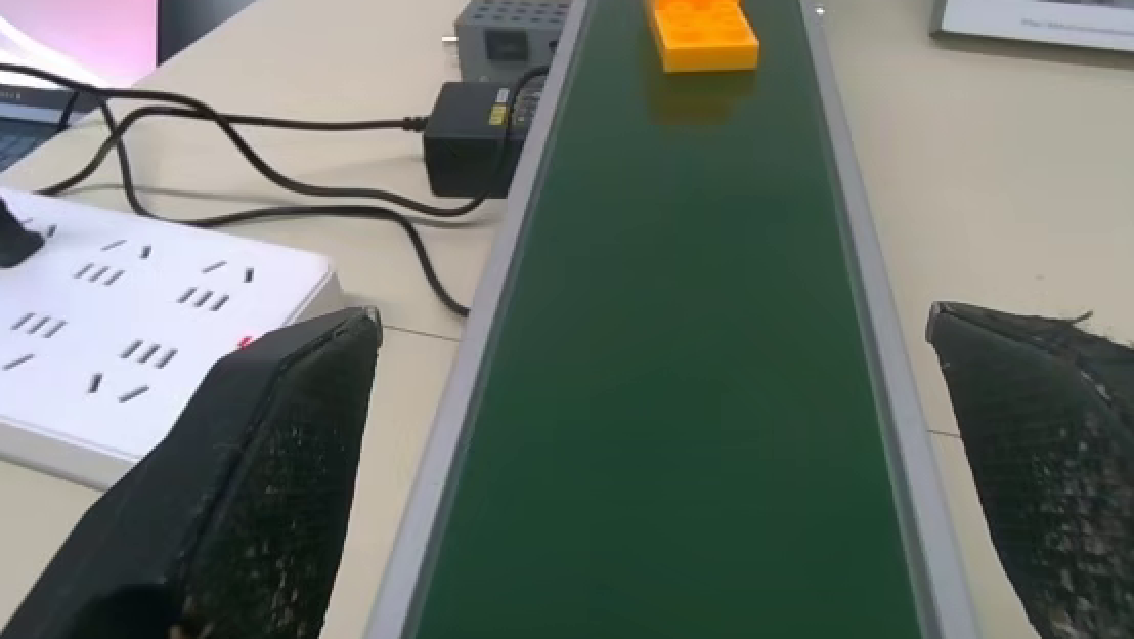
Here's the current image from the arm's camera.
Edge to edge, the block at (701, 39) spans 3.7 cm.
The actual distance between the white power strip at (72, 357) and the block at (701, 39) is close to 23.3 cm.
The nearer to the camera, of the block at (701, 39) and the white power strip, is the white power strip.
